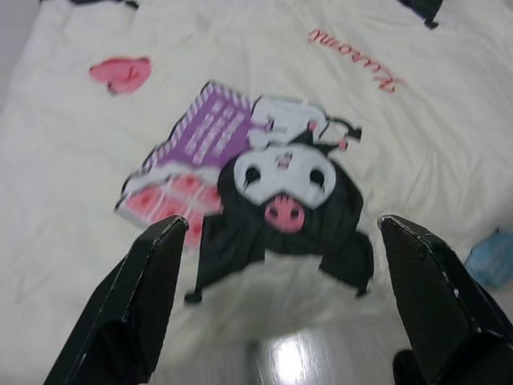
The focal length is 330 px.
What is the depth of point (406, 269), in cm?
9.4
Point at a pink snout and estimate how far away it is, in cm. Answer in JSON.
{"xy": [284, 214], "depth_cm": 32.1}
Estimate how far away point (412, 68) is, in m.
0.42
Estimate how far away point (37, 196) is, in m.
0.30
